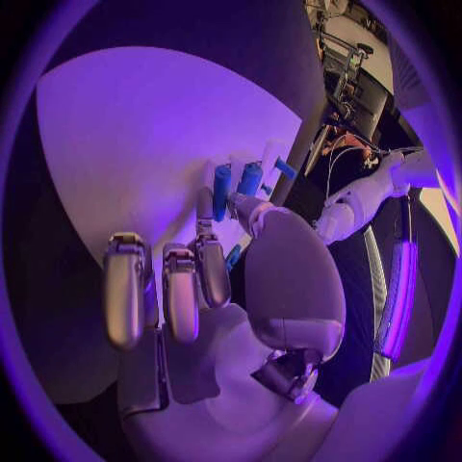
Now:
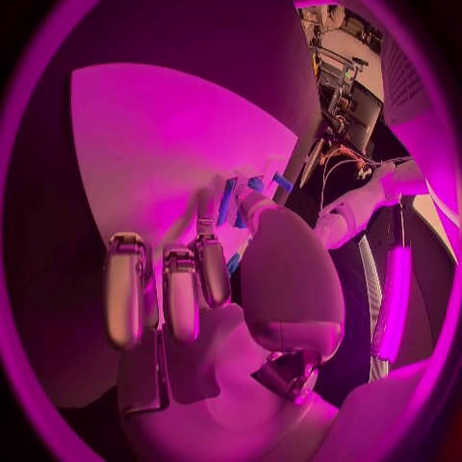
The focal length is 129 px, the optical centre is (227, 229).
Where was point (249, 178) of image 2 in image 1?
[246, 164]
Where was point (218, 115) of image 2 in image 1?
[205, 92]
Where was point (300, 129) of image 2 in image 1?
[305, 112]
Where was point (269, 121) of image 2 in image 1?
[267, 101]
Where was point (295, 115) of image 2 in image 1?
[298, 96]
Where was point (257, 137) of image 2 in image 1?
[254, 117]
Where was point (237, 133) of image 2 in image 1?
[229, 112]
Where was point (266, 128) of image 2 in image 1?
[264, 108]
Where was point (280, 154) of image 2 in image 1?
[282, 138]
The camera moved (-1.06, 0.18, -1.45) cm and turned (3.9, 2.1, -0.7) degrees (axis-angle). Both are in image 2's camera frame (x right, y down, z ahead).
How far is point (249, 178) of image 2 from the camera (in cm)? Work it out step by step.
Match in image 1: (246, 164)
Lens distortion: too large to triangulate
Depth by eye ~ 14.9 cm
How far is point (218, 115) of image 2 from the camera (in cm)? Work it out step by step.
Match in image 1: (205, 92)
Lens distortion: too large to triangulate
Depth by eye ~ 9.2 cm
